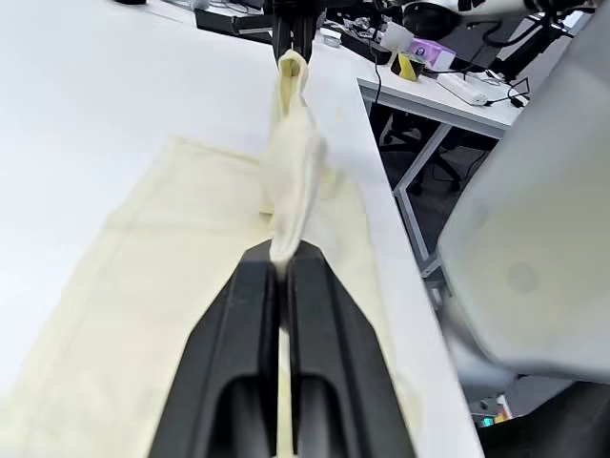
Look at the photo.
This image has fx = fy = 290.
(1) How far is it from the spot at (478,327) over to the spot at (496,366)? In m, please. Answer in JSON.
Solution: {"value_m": 0.047}
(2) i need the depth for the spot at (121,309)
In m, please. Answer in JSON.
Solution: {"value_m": 0.204}
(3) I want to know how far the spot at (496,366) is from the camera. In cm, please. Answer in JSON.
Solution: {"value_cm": 26.8}
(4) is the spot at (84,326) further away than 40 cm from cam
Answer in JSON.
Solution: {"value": false}
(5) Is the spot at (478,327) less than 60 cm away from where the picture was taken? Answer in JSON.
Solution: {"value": true}
